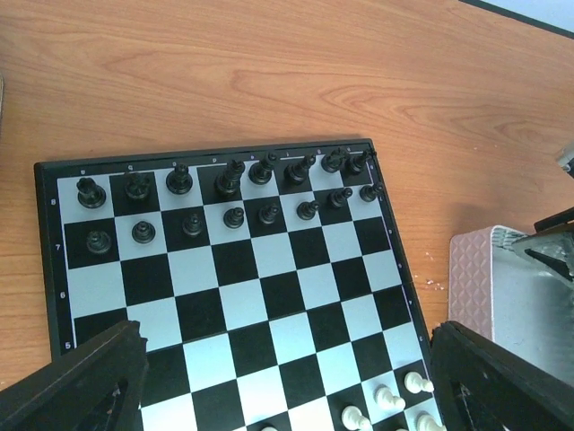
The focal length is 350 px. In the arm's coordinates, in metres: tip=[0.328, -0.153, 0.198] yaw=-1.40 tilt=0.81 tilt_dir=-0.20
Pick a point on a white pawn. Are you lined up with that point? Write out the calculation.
White pawn: pixel (347, 417)
Where the gripper would land if lowered vertically: (206, 335)
Gap right in the picture ≈ 0.106 m
Gap up in the picture ≈ -0.059 m
Picture right, in the arm's axes = (cos(yaw), sin(yaw)) = (cos(-1.40), sin(-1.40)) = (0.170, -0.985)
Picture up, in the arm's axes = (-sin(yaw), cos(yaw)) = (0.985, 0.170)
Move = gap right × picture right + gap up × picture up = 0.106 × (0.170, -0.985) + (-0.059) × (0.985, 0.170) = (-0.040, -0.114) m
Goal = tip + move = (0.328, -0.153) + (-0.040, -0.114) = (0.288, -0.267) m
Distance to move = √((-0.040)² + (-0.114)²) = 0.121 m
Lined up (within 0.02 m)? 0.121 ≥ 0.02, so no
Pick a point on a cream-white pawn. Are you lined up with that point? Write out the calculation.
Cream-white pawn: pixel (386, 400)
Where the gripper would land if lowered vertically: (206, 335)
Gap right in the picture ≈ 0.140 m
Gap up in the picture ≈ -0.049 m
Picture right, in the arm's axes = (cos(yaw), sin(yaw)) = (cos(-1.40), sin(-1.40)) = (0.170, -0.985)
Picture up, in the arm's axes = (-sin(yaw), cos(yaw)) = (0.985, 0.170)
Move = gap right × picture right + gap up × picture up = 0.140 × (0.170, -0.985) + (-0.049) × (0.985, 0.170) = (-0.024, -0.146) m
Goal = tip + move = (0.328, -0.153) + (-0.024, -0.146) = (0.304, -0.299) m
Distance to move = √((-0.024)² + (-0.146)²) = 0.148 m
Lined up (within 0.02 m)? 0.148 ≥ 0.02, so no
